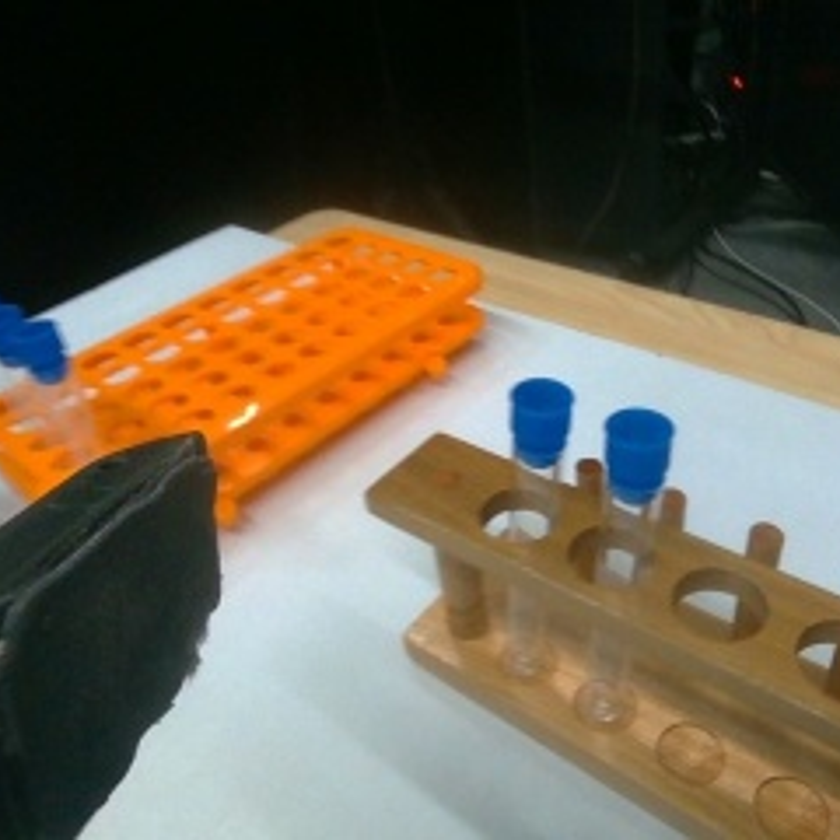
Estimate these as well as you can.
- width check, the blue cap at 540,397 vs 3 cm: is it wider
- no
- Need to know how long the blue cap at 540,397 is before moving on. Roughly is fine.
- About 2 cm, I think.
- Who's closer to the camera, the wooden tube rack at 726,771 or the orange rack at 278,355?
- Should be the wooden tube rack.
